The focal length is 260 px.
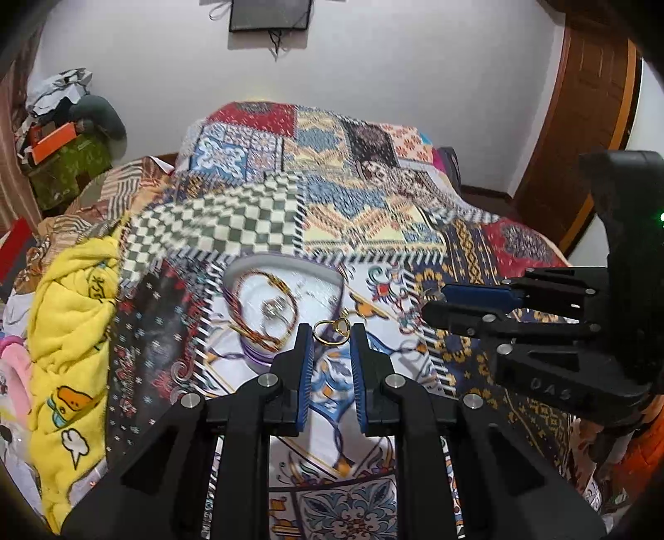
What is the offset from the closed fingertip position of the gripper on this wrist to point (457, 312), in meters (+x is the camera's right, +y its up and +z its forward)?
(0.072, 0.009, 0.003)

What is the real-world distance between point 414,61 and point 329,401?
5.367 ft

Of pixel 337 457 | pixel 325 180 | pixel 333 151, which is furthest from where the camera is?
pixel 333 151

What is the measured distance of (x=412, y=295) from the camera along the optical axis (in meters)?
0.257

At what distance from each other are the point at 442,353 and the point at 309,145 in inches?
22.28

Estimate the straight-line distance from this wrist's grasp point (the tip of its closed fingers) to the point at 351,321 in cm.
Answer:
9.2

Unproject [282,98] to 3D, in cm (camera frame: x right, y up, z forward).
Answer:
(-27.5, 93.0, 116.0)

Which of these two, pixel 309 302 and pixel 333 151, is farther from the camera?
pixel 333 151

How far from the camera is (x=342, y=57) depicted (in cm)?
102.2

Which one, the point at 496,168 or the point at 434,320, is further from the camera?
the point at 496,168

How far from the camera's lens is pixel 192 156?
0.443m

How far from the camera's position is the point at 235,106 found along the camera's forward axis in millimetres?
586

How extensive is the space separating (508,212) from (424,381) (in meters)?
2.211

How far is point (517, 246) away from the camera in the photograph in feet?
1.035

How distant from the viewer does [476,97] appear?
1228mm

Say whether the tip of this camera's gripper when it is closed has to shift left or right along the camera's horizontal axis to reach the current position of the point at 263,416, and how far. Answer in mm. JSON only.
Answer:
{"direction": "left", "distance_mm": 21}

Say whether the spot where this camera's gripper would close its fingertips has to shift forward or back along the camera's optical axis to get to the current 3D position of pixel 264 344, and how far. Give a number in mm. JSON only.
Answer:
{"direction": "forward", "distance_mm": 30}

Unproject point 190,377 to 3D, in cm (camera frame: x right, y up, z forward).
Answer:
(-11.6, -9.0, 17.0)

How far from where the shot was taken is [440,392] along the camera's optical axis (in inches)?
7.05

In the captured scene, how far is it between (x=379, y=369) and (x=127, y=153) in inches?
71.67

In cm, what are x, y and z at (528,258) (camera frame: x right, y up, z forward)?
(27.9, 1.2, 28.7)

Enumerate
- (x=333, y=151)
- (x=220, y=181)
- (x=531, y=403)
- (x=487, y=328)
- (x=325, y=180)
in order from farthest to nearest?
1. (x=333, y=151)
2. (x=220, y=181)
3. (x=325, y=180)
4. (x=531, y=403)
5. (x=487, y=328)

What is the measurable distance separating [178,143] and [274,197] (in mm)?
1407

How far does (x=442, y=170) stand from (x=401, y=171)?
0.230m

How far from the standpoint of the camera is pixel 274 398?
73mm

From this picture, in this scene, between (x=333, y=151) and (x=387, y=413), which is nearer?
(x=387, y=413)

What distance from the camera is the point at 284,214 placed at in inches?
11.05
